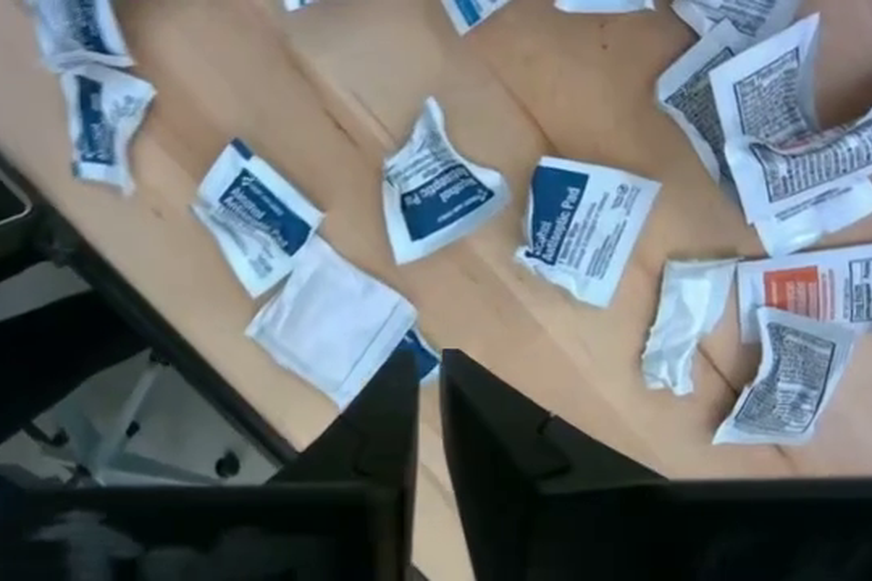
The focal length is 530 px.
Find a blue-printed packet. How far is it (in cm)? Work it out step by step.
Location: (252, 208)
Edges: (206, 179), (294, 262)
Apparent span = √((294 - 206)² + (262 - 179)²) = 121 px
Physical span ≈ 4.8 cm
Depth = focal length · physical span / apparent span = 530 · 4.8 / 121 = 21.0 cm
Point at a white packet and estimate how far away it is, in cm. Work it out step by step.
Location: (446, 194)
Edges: (392, 155), (464, 236)
Apparent span = √((464 - 392)² + (236 - 155)²) = 108 px
Physical span ≈ 3.9 cm
Depth = focal length · physical span / apparent span = 530 · 3.9 / 108 = 19.1 cm
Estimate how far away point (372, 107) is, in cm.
18.6
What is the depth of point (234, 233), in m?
0.218
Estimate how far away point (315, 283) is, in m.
0.213
